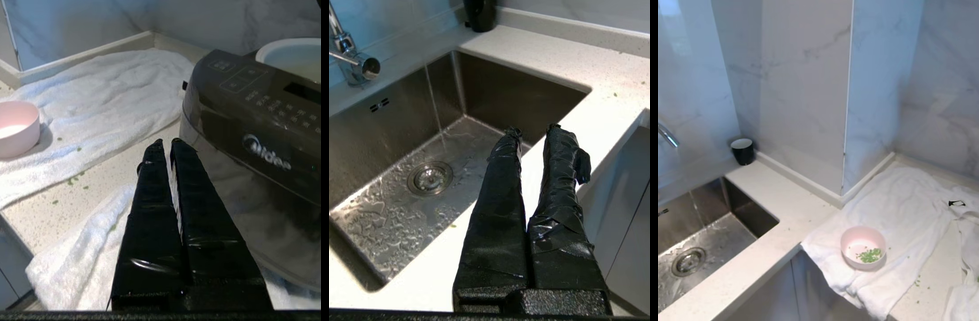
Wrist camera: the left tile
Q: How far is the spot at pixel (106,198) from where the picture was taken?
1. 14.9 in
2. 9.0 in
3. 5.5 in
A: 1. 14.9 in
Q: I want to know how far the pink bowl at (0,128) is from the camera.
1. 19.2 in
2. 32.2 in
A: 1. 19.2 in
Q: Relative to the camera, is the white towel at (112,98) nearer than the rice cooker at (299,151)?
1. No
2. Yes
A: 1. No
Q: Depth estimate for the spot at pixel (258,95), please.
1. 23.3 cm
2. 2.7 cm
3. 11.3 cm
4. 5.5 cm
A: 1. 23.3 cm
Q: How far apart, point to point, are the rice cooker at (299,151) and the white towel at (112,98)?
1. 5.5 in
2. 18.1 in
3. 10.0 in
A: 2. 18.1 in
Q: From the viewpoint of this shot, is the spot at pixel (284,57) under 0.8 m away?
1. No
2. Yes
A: 2. Yes
